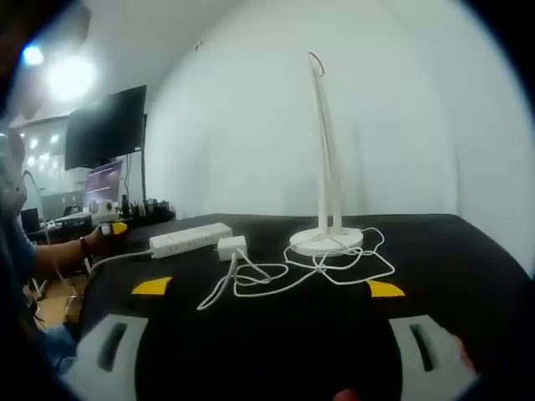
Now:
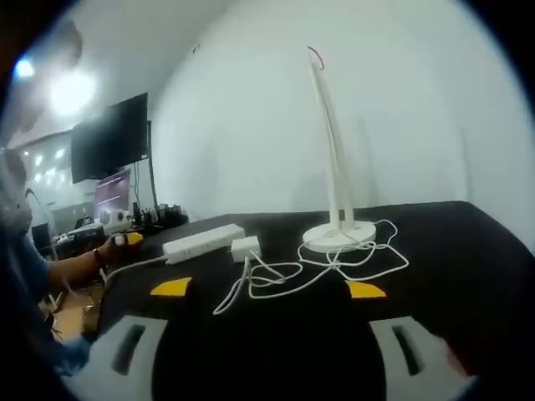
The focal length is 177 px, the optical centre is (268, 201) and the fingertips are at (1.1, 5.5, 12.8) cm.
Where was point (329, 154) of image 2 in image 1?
[322, 159]
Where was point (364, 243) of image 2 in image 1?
[351, 249]
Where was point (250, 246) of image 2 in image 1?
[237, 245]
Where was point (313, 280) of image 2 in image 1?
[299, 281]
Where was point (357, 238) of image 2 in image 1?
[344, 243]
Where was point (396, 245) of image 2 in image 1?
[383, 252]
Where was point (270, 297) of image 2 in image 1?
[255, 296]
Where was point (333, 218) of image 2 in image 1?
[321, 223]
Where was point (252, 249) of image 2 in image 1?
[240, 248]
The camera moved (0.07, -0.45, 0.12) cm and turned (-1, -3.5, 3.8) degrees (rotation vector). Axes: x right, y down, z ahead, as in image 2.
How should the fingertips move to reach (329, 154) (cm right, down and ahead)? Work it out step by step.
Match in image 1: (322, 159)
Lens distortion: small
Corrected for the turn = (322, 159) rotated by (1, 3.5, -3.8) degrees = (331, 151)
Shift in y = 151 - 154 = -3 px, too small to triangulate
Estimated depth ~ 31.3 cm
Right of the camera ~ 11.6 cm
Down from the camera ~ -9.0 cm
Offset = (right, down, depth) - fingertips = (11.6, -9.0, 31.3) - (1.1, 5.5, 12.8) = (10.5, -14.5, 18.5) cm
If I closed now, would that point be between the fingertips? no
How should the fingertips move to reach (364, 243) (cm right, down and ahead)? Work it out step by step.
Match in image 1: (351, 249)
Lens distortion: too large to triangulate
Estimated depth ~ 24.8 cm
Right of the camera ~ 15.4 cm
Down from the camera ~ 6.7 cm
Offset = (right, down, depth) - fingertips = (15.4, 6.7, 24.8) - (1.1, 5.5, 12.8) = (14.3, 1.2, 12.0) cm
If I closed now, would that point be between the fingertips? no
